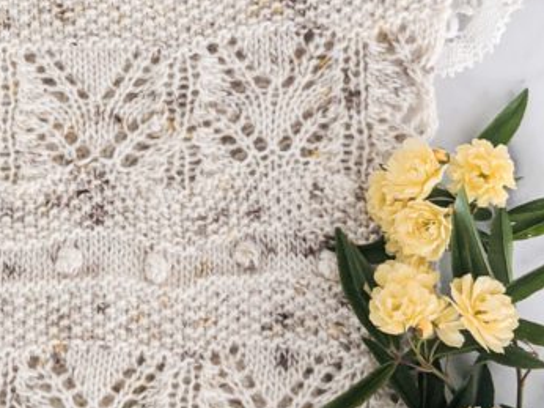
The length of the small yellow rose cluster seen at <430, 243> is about 6.8 centimetres.
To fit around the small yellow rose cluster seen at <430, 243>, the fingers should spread 4.4 centimetres.
